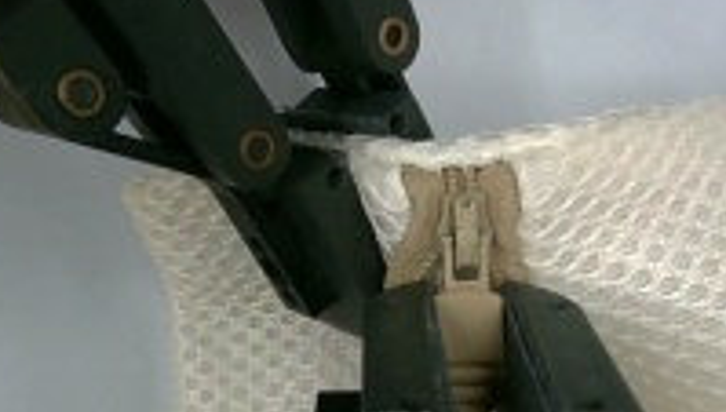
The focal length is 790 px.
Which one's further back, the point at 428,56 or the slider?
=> The point at 428,56
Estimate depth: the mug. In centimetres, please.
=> Not visible
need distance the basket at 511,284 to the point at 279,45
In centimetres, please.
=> Not visible
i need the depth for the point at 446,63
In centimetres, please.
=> Around 17.8 cm
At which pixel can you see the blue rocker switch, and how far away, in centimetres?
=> Not visible
